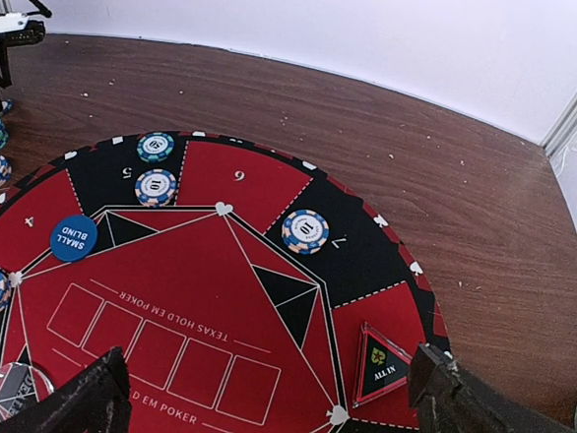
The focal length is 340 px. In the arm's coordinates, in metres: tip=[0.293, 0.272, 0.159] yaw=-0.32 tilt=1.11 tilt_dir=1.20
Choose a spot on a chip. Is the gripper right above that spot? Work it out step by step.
Chip: pixel (156, 147)
Spot straight below the gripper: (253, 404)
Offset right in the picture: about -0.107 m
Offset up in the picture: about 0.241 m
Picture right, in the arm's axes = (cos(yaw), sin(yaw)) = (cos(-0.32), sin(-0.32)) = (0.949, -0.315)
Picture up, in the arm's axes = (-sin(yaw), cos(yaw)) = (0.315, 0.949)
Move = offset right * picture right + offset up * picture up = -0.107 * (0.949, -0.315) + 0.241 * (0.315, 0.949) = (-0.026, 0.262) m
New position = tip + move = (0.293, 0.272) + (-0.026, 0.262) = (0.267, 0.534) m
Length of the move = sqrt((-0.026)^2 + 0.262^2) = 0.263 m
Lined up (within 0.02 m)? 0.263 >= 0.02, so no
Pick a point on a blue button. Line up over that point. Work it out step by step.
Blue button: pixel (75, 235)
Spot straight below the gripper: (253, 404)
Offset right in the picture: about -0.164 m
Offset up in the picture: about 0.127 m
Picture right, in the arm's axes = (cos(yaw), sin(yaw)) = (cos(-0.32), sin(-0.32)) = (0.949, -0.315)
Picture up, in the arm's axes = (-sin(yaw), cos(yaw)) = (0.315, 0.949)
Move = offset right * picture right + offset up * picture up = -0.164 * (0.949, -0.315) + 0.127 * (0.315, 0.949) = (-0.116, 0.172) m
New position = tip + move = (0.293, 0.272) + (-0.116, 0.172) = (0.177, 0.444) m
Length of the move = sqrt((-0.116)^2 + 0.172^2) = 0.207 m
Lined up already (within 0.02 m)? 0.207 >= 0.02, so no
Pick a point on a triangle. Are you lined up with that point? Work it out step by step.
Triangle: pixel (280, 287)
Spot straight below the gripper: (253, 404)
Offset right in the picture: about 0.021 m
Offset up in the picture: about 0.095 m
Picture right, in the arm's axes = (cos(yaw), sin(yaw)) = (cos(-0.32), sin(-0.32)) = (0.949, -0.315)
Picture up, in the arm's axes = (-sin(yaw), cos(yaw)) = (0.315, 0.949)
Move = offset right * picture right + offset up * picture up = 0.021 * (0.949, -0.315) + 0.095 * (0.315, 0.949) = (0.050, 0.084) m
New position = tip + move = (0.293, 0.272) + (0.050, 0.084) = (0.343, 0.356) m
Length of the move = sqrt(0.050^2 + 0.084^2) = 0.098 m
Lined up (within 0.02 m)? 0.098 >= 0.02, so no
